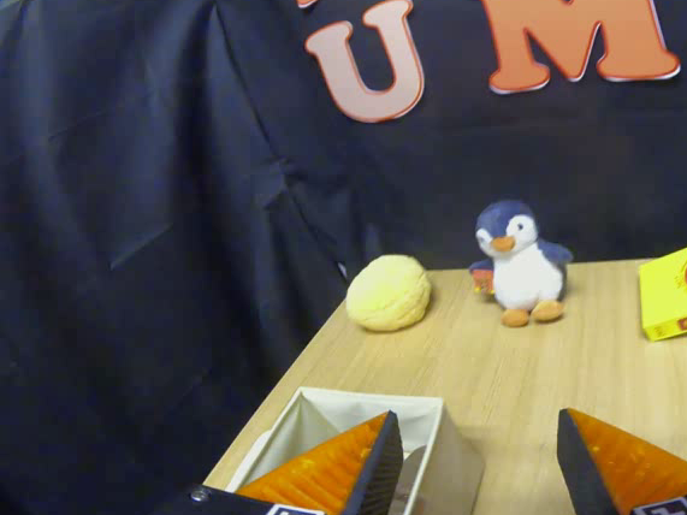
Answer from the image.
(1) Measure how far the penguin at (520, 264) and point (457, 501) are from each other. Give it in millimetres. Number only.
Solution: 417
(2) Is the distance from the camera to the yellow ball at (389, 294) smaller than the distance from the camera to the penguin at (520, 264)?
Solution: no
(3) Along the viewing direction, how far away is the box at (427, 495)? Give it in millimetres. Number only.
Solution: 266
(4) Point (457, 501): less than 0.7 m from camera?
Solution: yes
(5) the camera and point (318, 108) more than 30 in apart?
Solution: yes
